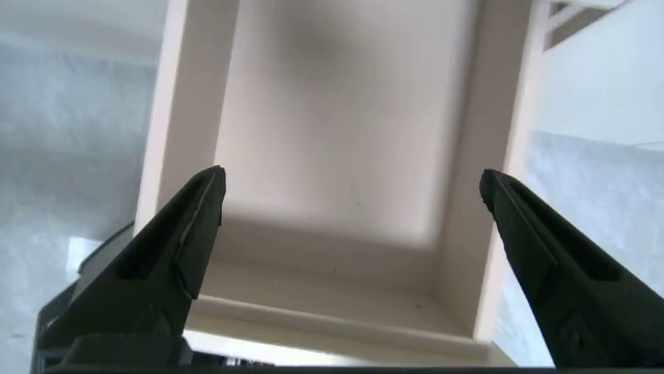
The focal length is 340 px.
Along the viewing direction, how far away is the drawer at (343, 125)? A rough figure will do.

0.47 m

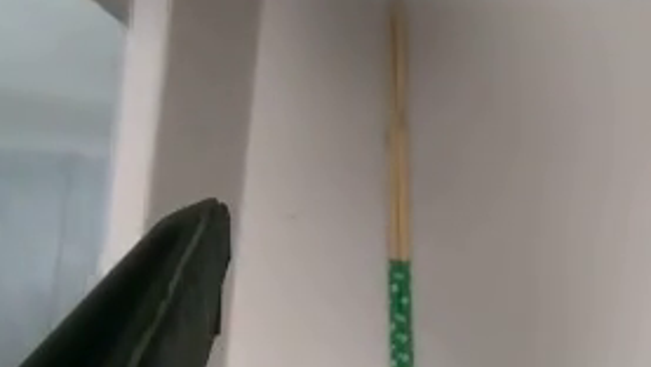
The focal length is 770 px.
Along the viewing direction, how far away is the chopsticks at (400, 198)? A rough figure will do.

0.49 m

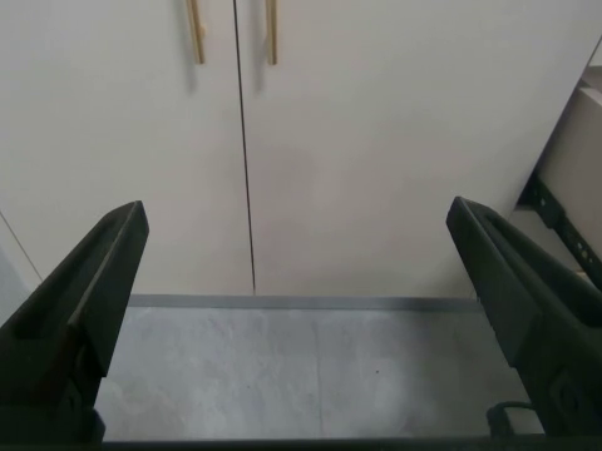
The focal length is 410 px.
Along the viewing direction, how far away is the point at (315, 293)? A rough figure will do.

0.79 m

